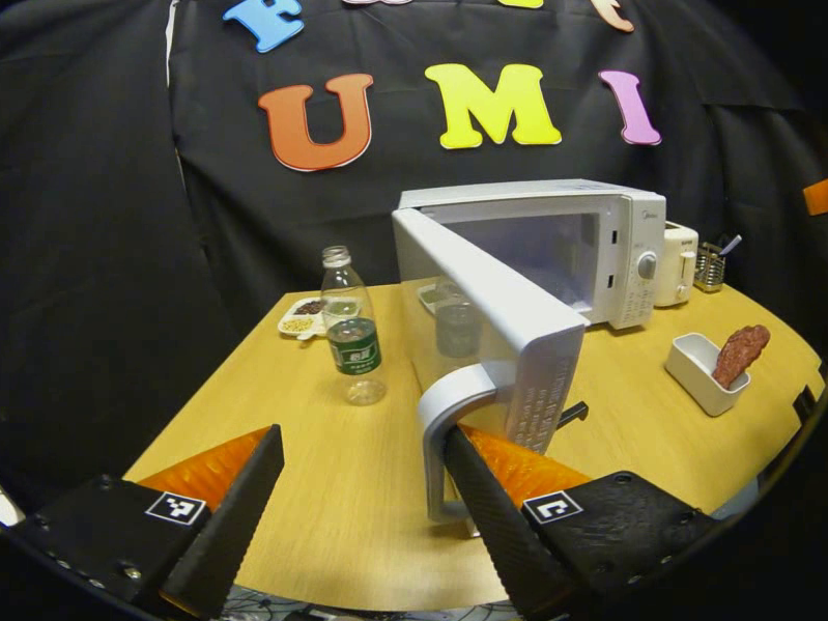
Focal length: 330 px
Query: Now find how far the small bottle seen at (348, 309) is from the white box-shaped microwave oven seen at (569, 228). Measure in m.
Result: 0.393 meters.
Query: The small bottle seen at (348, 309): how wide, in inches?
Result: 2.1 inches.
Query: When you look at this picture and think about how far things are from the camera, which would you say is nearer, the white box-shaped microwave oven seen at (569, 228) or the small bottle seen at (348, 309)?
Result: The small bottle.
